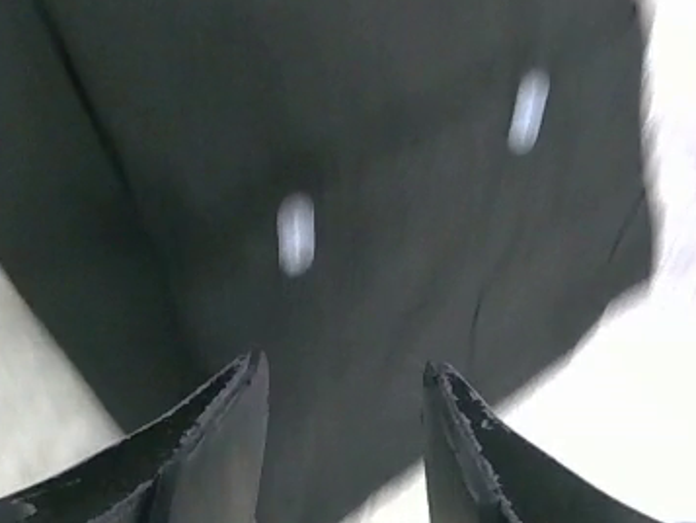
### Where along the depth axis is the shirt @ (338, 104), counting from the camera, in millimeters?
Approx. 232 millimeters.

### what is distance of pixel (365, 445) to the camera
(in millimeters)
Approx. 289 millimeters.

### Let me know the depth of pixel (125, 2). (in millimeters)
Approx. 193 millimeters.

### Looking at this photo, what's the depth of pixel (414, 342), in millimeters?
Approx. 279 millimeters.

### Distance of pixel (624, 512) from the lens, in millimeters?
Approx. 76 millimeters.

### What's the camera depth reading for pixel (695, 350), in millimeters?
Approx. 450 millimeters.

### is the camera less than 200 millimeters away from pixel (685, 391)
Nope.

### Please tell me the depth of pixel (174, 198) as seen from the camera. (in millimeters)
Approx. 214 millimeters.

